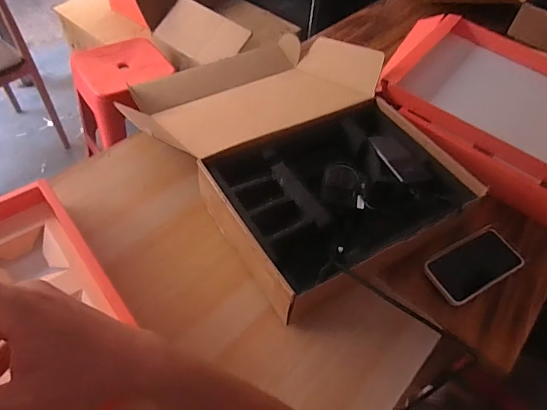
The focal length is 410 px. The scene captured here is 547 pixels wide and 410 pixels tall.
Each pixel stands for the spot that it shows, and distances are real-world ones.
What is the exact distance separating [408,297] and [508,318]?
14.7cm

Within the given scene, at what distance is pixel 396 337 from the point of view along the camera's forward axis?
535mm

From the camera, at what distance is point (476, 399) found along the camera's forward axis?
1.248m

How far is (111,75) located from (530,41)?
1.260 meters

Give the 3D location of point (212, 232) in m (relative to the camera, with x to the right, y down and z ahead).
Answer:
(-0.094, 0.043, 0.630)

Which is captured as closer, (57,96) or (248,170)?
(248,170)

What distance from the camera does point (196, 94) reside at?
2.934 feet

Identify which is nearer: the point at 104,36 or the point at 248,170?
the point at 248,170

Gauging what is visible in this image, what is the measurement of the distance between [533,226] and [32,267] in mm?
787

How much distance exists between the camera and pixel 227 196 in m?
0.581

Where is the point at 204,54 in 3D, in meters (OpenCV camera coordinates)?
(-0.259, -0.561, 1.519)

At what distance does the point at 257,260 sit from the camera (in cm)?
58.3

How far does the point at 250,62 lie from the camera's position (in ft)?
3.107

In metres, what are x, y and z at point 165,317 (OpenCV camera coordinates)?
(-0.141, 0.146, 0.530)

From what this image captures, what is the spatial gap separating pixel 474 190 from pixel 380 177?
0.145m

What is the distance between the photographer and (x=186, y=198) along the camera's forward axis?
2.198 ft

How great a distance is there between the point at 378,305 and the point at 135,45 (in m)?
1.278

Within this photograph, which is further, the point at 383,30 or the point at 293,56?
the point at 383,30

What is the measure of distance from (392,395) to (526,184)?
1.451 feet

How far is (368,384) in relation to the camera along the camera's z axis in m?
0.498

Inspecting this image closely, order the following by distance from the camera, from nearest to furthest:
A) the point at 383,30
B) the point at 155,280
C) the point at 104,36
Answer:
the point at 155,280 < the point at 383,30 < the point at 104,36

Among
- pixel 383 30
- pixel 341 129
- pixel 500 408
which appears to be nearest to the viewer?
pixel 341 129

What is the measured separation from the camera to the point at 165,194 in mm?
671
